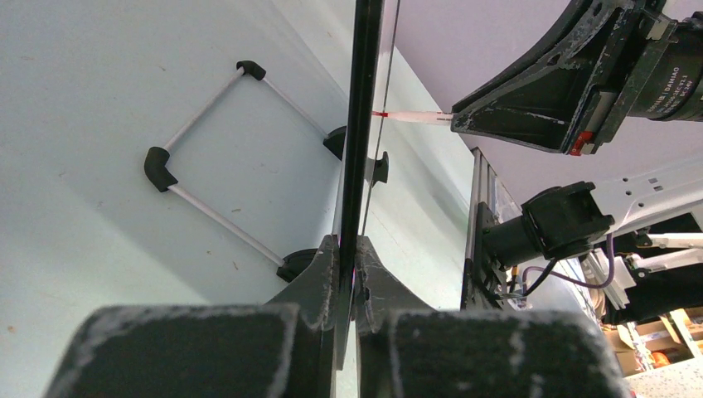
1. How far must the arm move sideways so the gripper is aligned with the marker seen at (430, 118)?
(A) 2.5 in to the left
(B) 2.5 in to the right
(B)
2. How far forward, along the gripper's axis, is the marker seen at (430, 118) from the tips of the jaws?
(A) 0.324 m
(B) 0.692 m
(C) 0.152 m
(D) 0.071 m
(C)
